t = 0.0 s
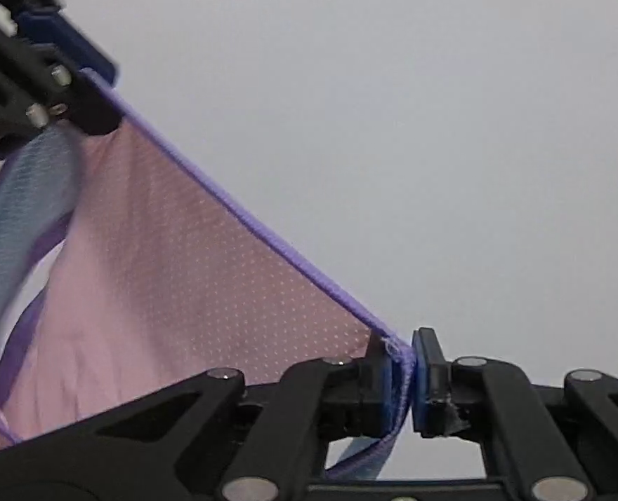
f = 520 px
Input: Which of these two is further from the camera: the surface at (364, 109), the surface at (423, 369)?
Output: surface at (364, 109)
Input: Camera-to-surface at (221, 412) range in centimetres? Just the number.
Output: 8.3
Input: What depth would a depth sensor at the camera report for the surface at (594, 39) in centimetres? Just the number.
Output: 53.7
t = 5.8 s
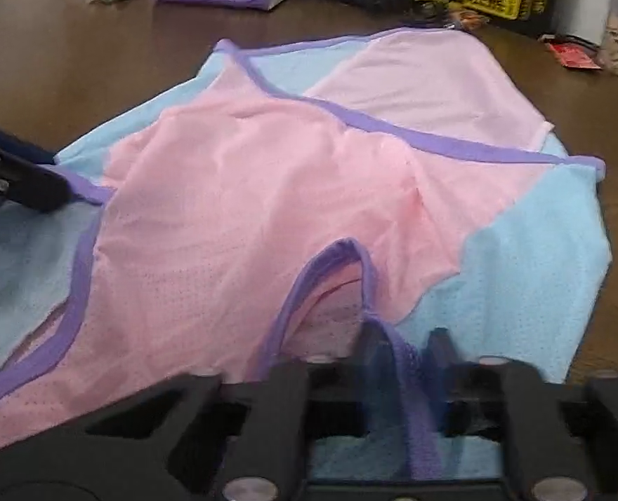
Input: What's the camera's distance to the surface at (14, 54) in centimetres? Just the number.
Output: 39.5
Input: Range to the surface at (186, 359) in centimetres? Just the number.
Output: 16.5
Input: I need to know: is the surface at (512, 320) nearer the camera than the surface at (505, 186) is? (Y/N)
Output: Y
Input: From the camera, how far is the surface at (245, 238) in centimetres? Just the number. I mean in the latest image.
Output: 21.8
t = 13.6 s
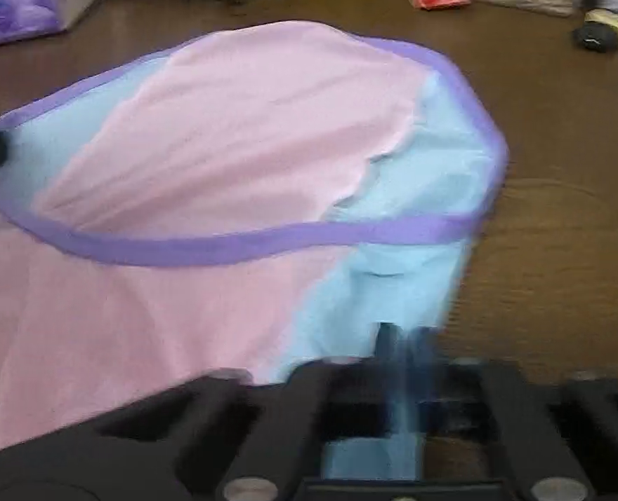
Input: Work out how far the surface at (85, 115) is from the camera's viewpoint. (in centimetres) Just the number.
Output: 28.2
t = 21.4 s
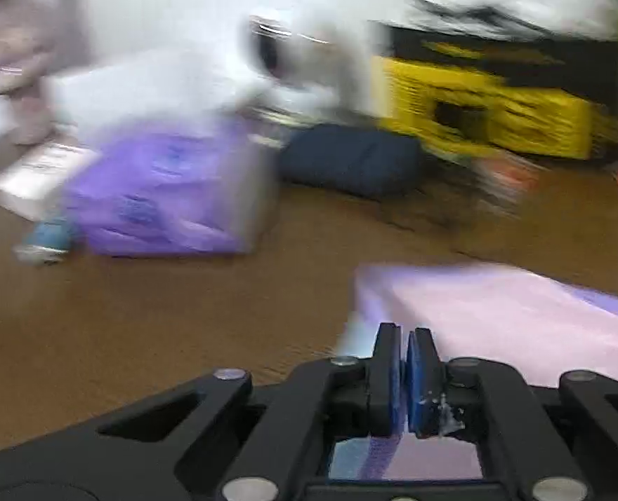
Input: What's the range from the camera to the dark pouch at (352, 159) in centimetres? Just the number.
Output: 39.3
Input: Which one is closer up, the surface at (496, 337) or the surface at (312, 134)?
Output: surface at (496, 337)
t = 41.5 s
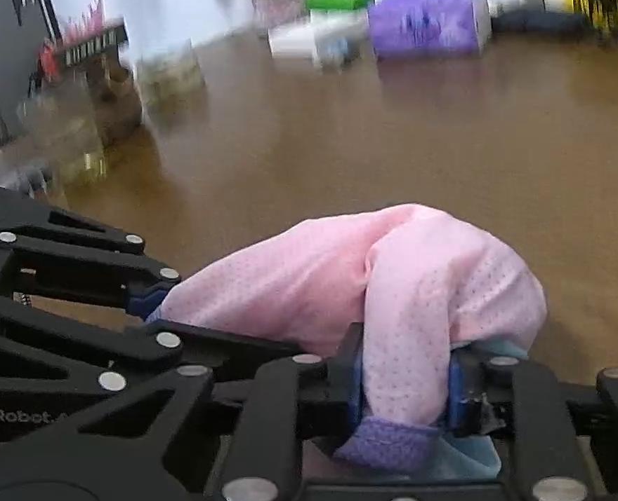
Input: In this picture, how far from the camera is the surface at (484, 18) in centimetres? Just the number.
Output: 54.9
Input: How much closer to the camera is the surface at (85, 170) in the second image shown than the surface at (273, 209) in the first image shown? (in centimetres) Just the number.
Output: 27.7
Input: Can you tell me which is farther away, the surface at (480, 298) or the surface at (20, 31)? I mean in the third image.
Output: surface at (20, 31)
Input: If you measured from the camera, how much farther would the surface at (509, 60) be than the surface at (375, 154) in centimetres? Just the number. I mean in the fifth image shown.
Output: 9.7
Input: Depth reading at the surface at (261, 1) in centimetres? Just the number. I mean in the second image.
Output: 46.3
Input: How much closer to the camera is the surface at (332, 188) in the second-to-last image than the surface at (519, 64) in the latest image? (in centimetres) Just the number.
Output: 8.3
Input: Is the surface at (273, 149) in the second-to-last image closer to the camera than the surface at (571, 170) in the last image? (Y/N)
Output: N
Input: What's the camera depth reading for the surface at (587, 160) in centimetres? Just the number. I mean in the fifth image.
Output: 30.4
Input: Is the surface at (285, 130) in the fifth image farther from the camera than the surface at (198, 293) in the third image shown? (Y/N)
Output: Y
